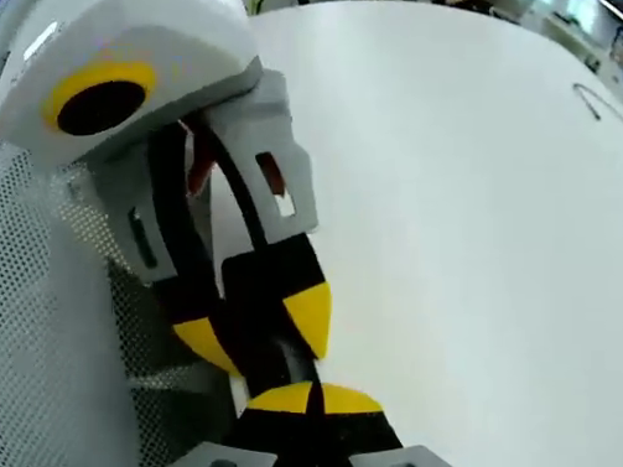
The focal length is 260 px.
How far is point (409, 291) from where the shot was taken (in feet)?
0.47

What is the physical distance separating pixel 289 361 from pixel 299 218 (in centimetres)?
6.8

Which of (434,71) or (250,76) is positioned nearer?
(250,76)

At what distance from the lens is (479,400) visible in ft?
0.35

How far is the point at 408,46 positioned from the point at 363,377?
396mm

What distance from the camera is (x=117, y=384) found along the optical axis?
0.376 ft

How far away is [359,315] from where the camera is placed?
14.0 centimetres

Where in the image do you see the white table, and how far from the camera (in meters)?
(484,222), 0.155 meters

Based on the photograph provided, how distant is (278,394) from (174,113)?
0.10m

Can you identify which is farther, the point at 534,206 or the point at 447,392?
the point at 534,206

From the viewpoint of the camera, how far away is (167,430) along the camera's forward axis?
0.389 ft

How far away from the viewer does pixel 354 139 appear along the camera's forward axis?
201mm

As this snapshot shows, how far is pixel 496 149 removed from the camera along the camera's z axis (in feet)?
0.61

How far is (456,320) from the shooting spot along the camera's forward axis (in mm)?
130

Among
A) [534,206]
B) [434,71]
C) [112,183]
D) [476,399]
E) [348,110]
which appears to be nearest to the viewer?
[112,183]

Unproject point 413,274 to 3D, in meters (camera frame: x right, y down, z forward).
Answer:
(0.060, 0.024, 0.147)

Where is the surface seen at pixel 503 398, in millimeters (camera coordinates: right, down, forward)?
(117, 96, 102)
